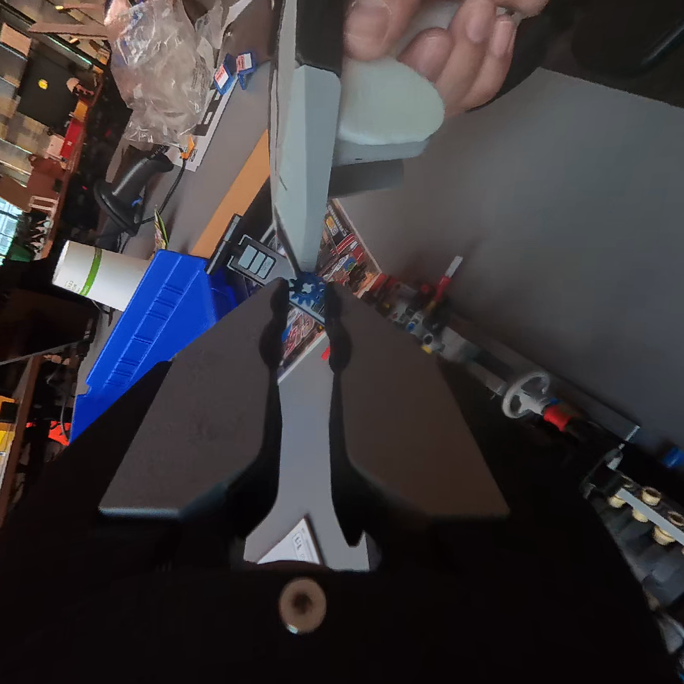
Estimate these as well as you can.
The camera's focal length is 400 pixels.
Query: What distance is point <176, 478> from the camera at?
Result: 68 millimeters.
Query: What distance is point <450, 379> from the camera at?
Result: 94 millimeters.
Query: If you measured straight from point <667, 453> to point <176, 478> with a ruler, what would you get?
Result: 192 millimeters.
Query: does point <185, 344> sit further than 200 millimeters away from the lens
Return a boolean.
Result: True
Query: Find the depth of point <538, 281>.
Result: 235 millimeters.
